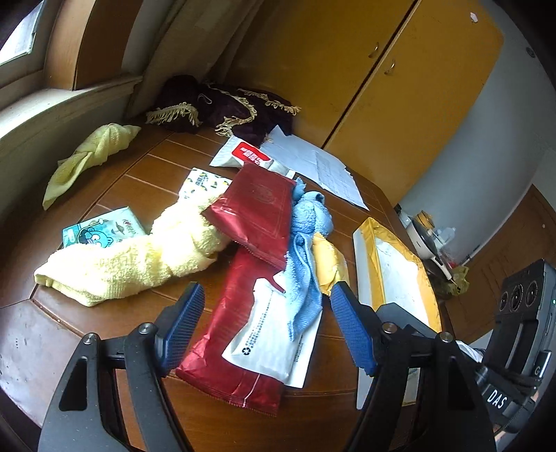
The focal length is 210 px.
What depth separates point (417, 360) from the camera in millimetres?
56

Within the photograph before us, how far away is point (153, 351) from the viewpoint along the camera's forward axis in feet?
0.201

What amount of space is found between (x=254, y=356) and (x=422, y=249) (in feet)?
4.199

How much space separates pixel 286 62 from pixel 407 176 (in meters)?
0.625

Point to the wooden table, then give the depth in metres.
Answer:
(115,187), 0.204 metres

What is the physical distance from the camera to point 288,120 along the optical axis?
571 mm

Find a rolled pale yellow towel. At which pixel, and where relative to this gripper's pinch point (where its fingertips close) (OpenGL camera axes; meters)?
[139,260], offset (-0.092, 0.011, -0.003)

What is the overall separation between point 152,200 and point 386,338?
0.810 feet

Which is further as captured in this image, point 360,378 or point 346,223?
point 346,223

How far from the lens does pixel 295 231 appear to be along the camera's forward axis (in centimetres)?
25.2

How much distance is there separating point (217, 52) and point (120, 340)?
0.565m

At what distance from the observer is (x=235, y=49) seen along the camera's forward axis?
0.464m

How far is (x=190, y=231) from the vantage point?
156mm

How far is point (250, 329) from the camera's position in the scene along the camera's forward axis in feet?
0.465

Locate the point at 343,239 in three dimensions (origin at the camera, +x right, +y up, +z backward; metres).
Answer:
(0.127, -0.019, -0.344)

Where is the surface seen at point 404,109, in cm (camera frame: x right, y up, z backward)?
(46.6, 40.2, -53.6)

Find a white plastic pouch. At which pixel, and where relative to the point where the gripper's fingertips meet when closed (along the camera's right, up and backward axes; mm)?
[267, 341], offset (0, -47, -9)

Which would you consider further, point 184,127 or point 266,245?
point 184,127

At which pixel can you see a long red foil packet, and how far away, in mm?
(222, 327), 142 mm

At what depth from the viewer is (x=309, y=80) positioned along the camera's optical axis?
534 millimetres

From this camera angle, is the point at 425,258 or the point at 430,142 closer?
the point at 430,142
